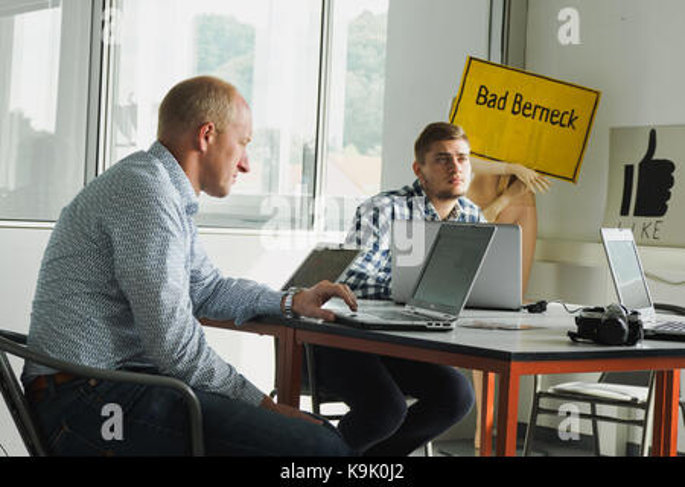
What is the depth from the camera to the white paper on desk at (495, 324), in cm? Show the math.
Opposite edges: (458, 323), (542, 327)
Actual span parallel to the image plane ~ 22.6 cm
Apparent span = sqrt((542 - 458)**2 + (327 - 323)**2) = 84 px
Focal length ~ 1020 px
Distance = focal length * actual span / apparent span = 1020 * 22.6 / 84 = 274.4 cm
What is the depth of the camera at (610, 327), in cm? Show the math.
Opposite edges: (568, 332), (643, 331)
Actual span parallel to the image plane ~ 18.1 cm
Apparent span = sqrt((643 - 568)**2 + (332 - 331)**2) = 75 px
Distance = focal length * actual span / apparent span = 1020 * 18.1 / 75 = 246.2 cm
